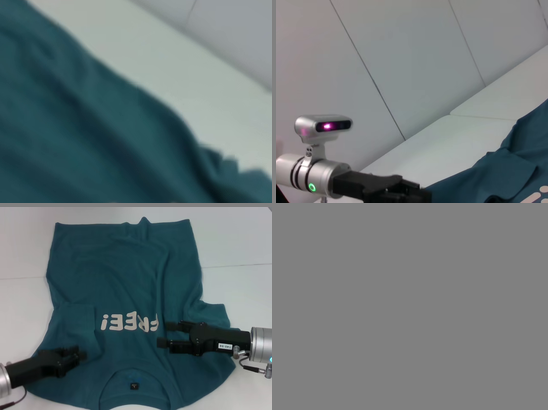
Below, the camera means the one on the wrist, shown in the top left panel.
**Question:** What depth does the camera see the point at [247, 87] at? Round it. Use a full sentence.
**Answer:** The distance between the lens and the point at [247, 87] is 88 cm.

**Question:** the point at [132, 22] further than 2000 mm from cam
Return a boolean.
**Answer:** false

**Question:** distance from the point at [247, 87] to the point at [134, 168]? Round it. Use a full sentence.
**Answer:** The actual distance between the point at [247, 87] and the point at [134, 168] is close to 48 cm.

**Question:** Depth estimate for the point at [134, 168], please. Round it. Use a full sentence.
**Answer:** Along the camera's viewing axis, the point at [134, 168] is 44 cm out.

